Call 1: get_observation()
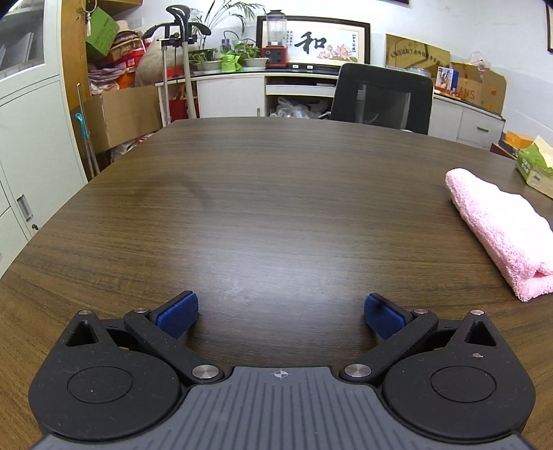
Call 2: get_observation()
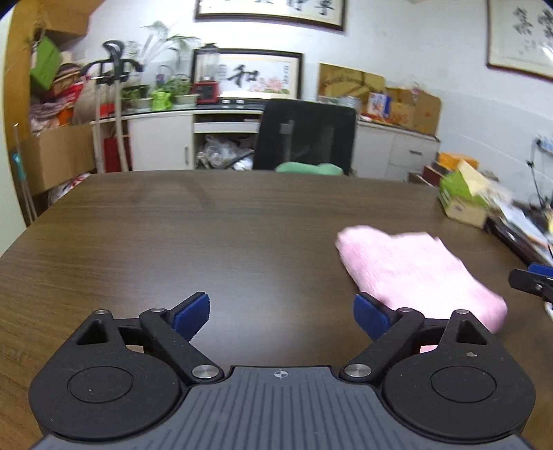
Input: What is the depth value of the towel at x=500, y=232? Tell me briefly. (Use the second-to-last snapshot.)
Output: Depth: 16.9 centimetres.
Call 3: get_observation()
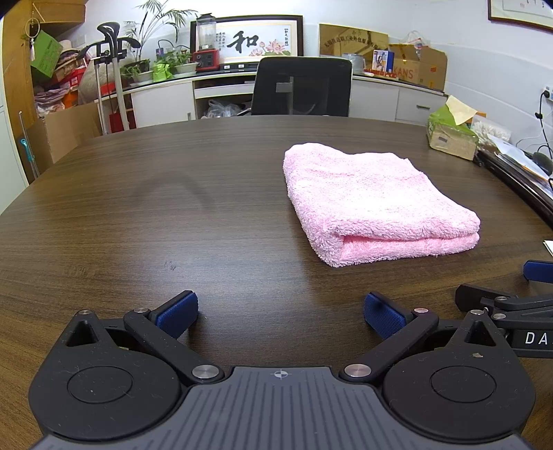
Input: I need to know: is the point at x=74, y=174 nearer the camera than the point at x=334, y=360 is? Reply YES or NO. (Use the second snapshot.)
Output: NO
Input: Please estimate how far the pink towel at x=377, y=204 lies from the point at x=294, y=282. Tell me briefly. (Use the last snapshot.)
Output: Around 9.5 centimetres, point to point.
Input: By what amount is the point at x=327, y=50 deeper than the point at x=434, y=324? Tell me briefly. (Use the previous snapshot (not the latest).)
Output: Just about 151.4 centimetres.
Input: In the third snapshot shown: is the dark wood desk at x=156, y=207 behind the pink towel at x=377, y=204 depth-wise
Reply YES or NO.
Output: YES
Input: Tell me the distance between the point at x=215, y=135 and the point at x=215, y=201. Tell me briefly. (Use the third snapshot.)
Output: Best guess: 22.9 centimetres.
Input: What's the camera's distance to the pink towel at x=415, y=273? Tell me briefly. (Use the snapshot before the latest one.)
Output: Estimated at 24.4 centimetres.
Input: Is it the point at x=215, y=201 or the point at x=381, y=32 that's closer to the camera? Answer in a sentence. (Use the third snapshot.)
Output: I'd say the point at x=215, y=201.
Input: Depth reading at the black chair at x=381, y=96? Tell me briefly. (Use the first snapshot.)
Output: Close to 93.8 centimetres.
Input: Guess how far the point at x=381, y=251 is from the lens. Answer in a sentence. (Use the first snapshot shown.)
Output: The camera is 19.3 centimetres from the point at x=381, y=251.
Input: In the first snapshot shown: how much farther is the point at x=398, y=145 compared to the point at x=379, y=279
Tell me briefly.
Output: Approximately 23.6 centimetres.
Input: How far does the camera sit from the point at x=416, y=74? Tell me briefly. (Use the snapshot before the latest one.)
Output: Around 160.1 centimetres.
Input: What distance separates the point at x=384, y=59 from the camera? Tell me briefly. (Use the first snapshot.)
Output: Roughly 151.0 centimetres from the viewpoint.
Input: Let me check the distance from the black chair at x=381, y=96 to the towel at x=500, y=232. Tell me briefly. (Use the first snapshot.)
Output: Best guess: 100.0 centimetres.
